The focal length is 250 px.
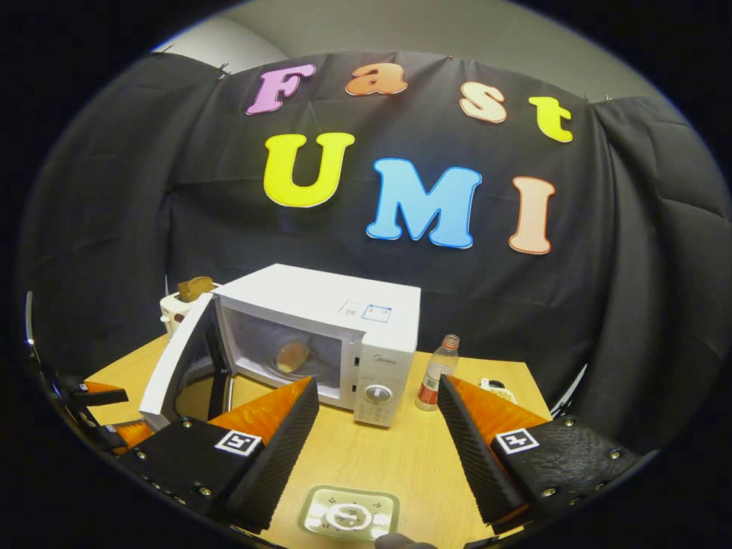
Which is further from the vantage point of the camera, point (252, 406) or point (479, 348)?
point (479, 348)

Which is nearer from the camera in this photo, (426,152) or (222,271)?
(426,152)

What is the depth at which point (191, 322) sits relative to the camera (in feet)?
1.05

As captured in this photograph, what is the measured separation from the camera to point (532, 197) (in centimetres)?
63.8

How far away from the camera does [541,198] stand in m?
0.63

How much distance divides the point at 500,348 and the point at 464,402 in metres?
0.79

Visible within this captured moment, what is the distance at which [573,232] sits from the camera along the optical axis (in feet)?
2.02

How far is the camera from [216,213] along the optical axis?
31.66 inches

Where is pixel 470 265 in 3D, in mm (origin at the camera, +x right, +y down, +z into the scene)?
(326, -32, 713)

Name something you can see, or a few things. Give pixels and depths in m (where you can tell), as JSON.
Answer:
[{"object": "white plate", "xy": [348, 512]}, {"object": "plastic bottle", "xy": [438, 372]}, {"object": "white microwave", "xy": [345, 320], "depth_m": 0.367}, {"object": "bread roll", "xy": [293, 354], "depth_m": 0.486}]

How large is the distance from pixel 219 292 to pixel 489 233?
0.74 m

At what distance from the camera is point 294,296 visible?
436 mm

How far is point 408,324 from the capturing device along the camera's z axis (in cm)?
38.0

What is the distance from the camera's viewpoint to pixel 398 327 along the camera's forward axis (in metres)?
0.36

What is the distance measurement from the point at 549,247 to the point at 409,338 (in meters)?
0.66

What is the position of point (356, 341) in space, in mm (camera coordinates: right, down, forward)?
(-15, 114, 353)

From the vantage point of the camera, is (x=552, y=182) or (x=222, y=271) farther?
(x=222, y=271)

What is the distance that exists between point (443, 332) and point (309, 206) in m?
0.65
